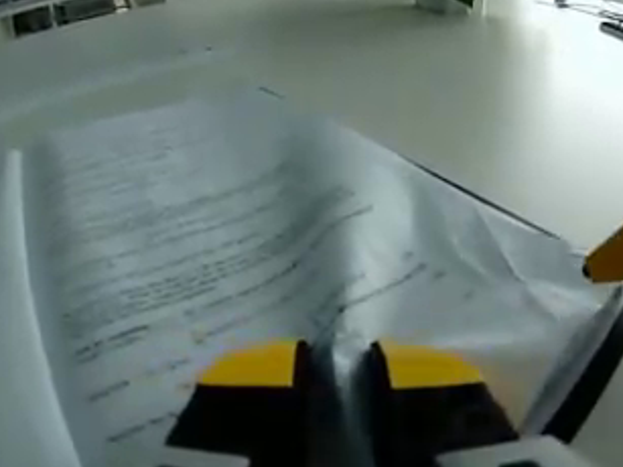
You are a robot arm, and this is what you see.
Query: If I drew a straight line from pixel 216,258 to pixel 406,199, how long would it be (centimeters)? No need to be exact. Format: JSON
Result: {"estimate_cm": 9}
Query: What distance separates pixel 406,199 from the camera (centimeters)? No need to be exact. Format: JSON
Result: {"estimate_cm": 19}
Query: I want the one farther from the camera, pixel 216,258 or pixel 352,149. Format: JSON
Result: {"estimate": "pixel 352,149"}
